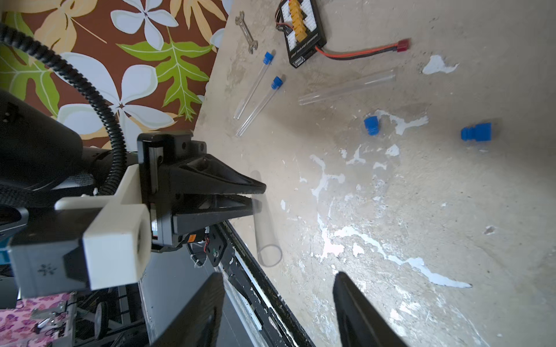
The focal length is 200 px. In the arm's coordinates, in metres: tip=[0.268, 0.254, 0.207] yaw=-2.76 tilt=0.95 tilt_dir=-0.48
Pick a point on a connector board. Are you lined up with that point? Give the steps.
Connector board: pixel (298, 12)
Where the gripper would land, going straight down: (386, 243)
Gap right in the image ≈ -0.097 m
Gap up in the image ≈ 0.358 m
Image right, in the arm's axes = (cos(yaw), sin(yaw)) = (cos(-2.76), sin(-2.76)) = (-0.928, -0.372)
Image up, in the arm's axes = (-sin(yaw), cos(yaw)) = (0.372, -0.928)
Move = gap right * image right + gap up * image up = -0.097 * (-0.928, -0.372) + 0.358 * (0.372, -0.928) = (0.223, -0.296) m
New position = tip + move = (0.268, 0.254) + (0.223, -0.296) = (0.491, -0.042) m
Distance to move = sqrt(0.223^2 + (-0.296)^2) = 0.371 m
Lined up (within 0.02 m)? 0.371 >= 0.02, so no
